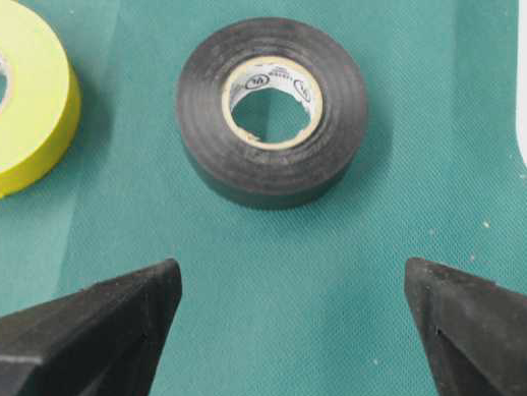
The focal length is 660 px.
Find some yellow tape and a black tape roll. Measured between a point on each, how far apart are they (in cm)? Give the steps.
Yellow tape: pixel (20, 139), depth ≈ 23.0 cm
Black tape roll: pixel (257, 177), depth ≈ 23.2 cm
Difference across the image ≈ 8.4 cm
Depth difference = 23.2 - 23.0 = 0.2 cm
Straight-line distance = √(difference across the image² + depth difference²) = √(8.4² + 0.2²) = 8.4 cm
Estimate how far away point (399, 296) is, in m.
0.244
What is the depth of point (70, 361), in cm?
9.7
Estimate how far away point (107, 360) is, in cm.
11.2
